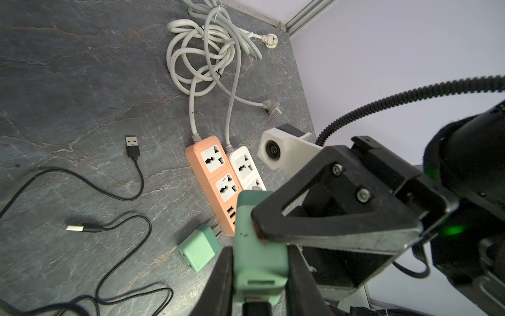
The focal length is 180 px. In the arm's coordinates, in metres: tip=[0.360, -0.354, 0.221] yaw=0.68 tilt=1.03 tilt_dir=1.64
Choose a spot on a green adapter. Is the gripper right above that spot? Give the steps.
Green adapter: at (260, 257)
Spot straight below the gripper: (150, 233)
Error right in the picture ≈ -0.016 m (as if seen from straight overhead; perspective puts the point's pixel right of the landing spot)
Error up in the picture ≈ 0.004 m
Picture right, in the arm's axes = (cos(yaw), sin(yaw)) = (cos(0.68), sin(0.68)) = (0.778, 0.629)
Picture up, in the arm's axes = (-sin(yaw), cos(yaw)) = (-0.629, 0.778)
Move = error right × picture right + error up × picture up = -0.016 × (0.778, 0.629) + 0.004 × (-0.629, 0.778) = (-0.015, -0.007) m
Target = tip + move = (0.360, -0.354) + (-0.015, -0.007) = (0.345, -0.361) m
Length of the move = √((-0.015)² + (-0.007)²) = 0.017 m
Lined up (within 0.02 m)? 0.017 < 0.02, so yes
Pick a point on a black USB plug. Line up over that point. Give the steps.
Black USB plug: at (132, 145)
Spot straight below the gripper: (150, 233)
Error right in the picture ≈ -0.039 m
Error up in the picture ≈ 0.103 m
Picture right, in the arm's axes = (cos(yaw), sin(yaw)) = (cos(0.68), sin(0.68)) = (0.778, 0.629)
Picture up, in the arm's axes = (-sin(yaw), cos(yaw)) = (-0.629, 0.778)
Move = error right × picture right + error up × picture up = -0.039 × (0.778, 0.629) + 0.103 × (-0.629, 0.778) = (-0.095, 0.056) m
Target = tip + move = (0.360, -0.354) + (-0.095, 0.056) = (0.265, -0.298) m
Length of the move = √((-0.095)² + 0.056²) = 0.110 m
Lined up already (within 0.02 m)? 0.110 ≥ 0.02, so no
